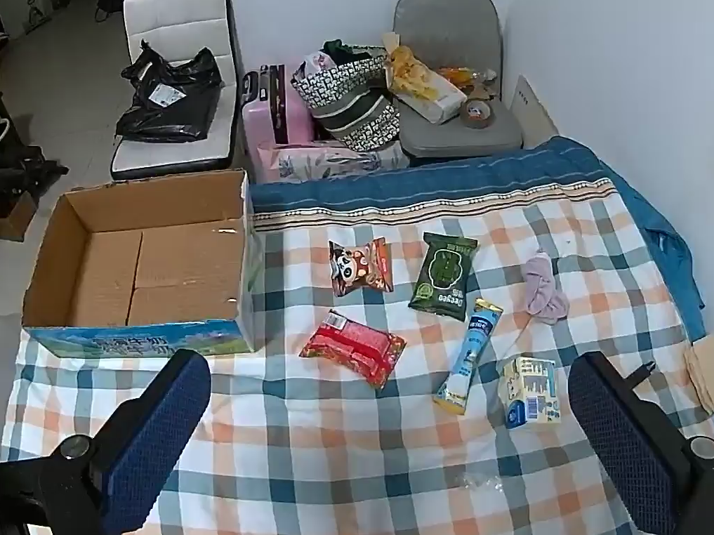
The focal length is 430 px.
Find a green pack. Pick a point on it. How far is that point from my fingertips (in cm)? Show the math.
Where the fingertips would meet: at (391, 348), depth ≈ 12.9 cm
Green pack: at (439, 290), depth ≈ 60.5 cm
Forward = object depth - fingertip depth = 60.5 - 12.9 = 47.6 cm
Right of the fingertips ≈ 7.3 cm
Down from the fingertips ≈ 5.0 cm
Distance = sqrt(forward^2 + right^2 + down^2) = sqrt(47.6^2 + 7.3^2 + 5.0^2) = 48.4 cm
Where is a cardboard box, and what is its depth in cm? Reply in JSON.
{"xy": [143, 267], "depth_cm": 60.4}
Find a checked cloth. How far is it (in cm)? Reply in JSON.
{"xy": [322, 502], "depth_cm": 42.5}
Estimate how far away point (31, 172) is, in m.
1.463
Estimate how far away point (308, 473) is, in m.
0.445
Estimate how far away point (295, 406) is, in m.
0.496
